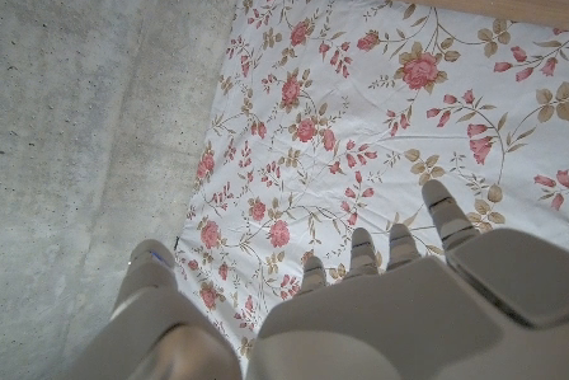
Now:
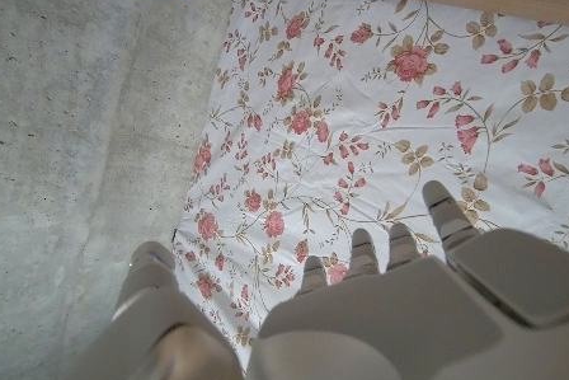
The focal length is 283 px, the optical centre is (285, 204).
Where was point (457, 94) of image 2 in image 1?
[469, 103]
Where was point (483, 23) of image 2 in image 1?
[495, 30]
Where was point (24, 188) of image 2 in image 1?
[25, 198]
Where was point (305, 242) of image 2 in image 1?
[311, 252]
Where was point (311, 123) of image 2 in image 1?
[317, 131]
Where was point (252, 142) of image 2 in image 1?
[256, 150]
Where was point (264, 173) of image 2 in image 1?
[269, 181]
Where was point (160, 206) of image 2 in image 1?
[162, 214]
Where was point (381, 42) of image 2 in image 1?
[389, 49]
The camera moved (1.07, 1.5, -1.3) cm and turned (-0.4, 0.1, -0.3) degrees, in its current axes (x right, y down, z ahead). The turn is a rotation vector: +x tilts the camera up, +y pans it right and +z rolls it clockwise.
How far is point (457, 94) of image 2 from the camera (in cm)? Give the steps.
Same point in image 1: (469, 103)
Lens distortion: small, but non-square pixels can throw off triangulation
Estimated depth ≈ 45.3 cm
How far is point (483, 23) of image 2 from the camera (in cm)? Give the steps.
Same point in image 1: (495, 30)
Lens distortion: small, but non-square pixels can throw off triangulation
Estimated depth ≈ 43.4 cm
